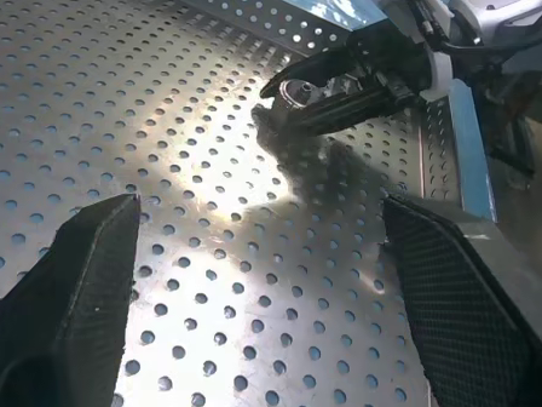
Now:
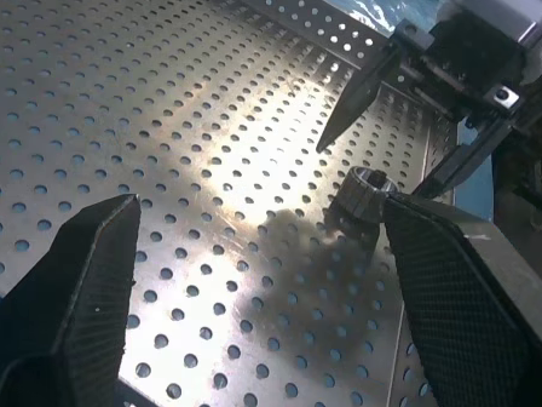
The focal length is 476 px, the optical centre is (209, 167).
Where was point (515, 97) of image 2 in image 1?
moved
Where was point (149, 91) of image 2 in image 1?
[128, 134]
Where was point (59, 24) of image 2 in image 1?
[21, 71]
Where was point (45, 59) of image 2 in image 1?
[11, 116]
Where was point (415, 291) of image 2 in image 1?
on the gripper
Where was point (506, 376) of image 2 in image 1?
on the gripper
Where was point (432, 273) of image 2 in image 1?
on the gripper
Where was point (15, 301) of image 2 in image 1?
on the gripper
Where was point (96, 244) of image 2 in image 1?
on the gripper
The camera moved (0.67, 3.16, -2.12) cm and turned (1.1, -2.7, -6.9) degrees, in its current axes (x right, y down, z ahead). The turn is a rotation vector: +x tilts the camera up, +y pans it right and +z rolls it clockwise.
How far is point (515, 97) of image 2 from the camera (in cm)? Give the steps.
Match in image 1: it moved, so can't triangulate
Depth: about 25.5 cm
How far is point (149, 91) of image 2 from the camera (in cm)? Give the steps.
Match in image 1: (128, 134)
Lens distortion: small
Without the rotation = (128, 134) rotated by (-1.1, 2.7, 6.9) degrees = (155, 135)
Shift in y = 135 - 91 = 44 px
Pixels from centre = 135 - 167 = -32 px
Depth = (focal length * move down - pixels from centre * move ahead) / shift = (476 * 3.16 - (-32) * (-2.12)) / 44 = (1504.16 - 67.84) / 44 = 1436.32 / 44 = 32.6 cm
